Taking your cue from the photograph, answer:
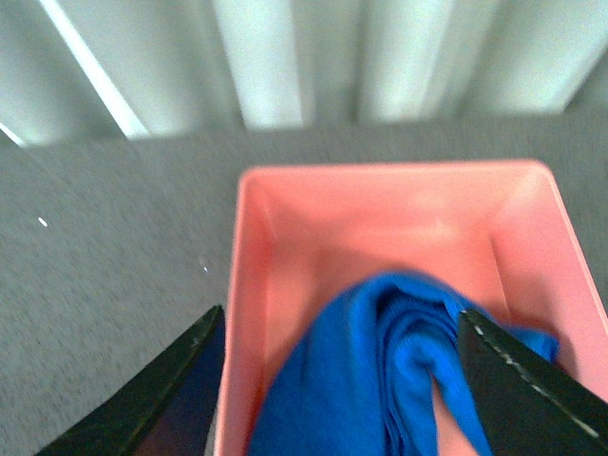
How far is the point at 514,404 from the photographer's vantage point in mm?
77

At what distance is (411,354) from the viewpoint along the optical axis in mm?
262

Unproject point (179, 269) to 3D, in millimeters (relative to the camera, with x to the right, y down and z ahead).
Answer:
(-129, 38, 389)

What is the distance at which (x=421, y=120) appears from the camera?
1.533 feet

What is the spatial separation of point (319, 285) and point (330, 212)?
2.85 inches

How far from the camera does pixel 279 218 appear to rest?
366 millimetres

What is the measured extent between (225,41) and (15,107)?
0.273m

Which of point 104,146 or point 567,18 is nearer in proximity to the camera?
point 567,18

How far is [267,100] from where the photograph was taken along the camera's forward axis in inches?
17.41

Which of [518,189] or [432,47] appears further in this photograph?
[432,47]

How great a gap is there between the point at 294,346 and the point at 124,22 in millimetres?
343

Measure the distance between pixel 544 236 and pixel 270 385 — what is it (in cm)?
25.6

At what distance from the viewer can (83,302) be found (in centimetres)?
37.5

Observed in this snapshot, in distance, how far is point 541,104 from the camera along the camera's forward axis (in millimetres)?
430

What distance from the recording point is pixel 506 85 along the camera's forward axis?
430 millimetres

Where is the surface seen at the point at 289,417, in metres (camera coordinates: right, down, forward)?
(-0.011, 0.139, 0.282)

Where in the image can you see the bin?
(250, 313)

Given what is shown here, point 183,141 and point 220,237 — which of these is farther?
point 183,141
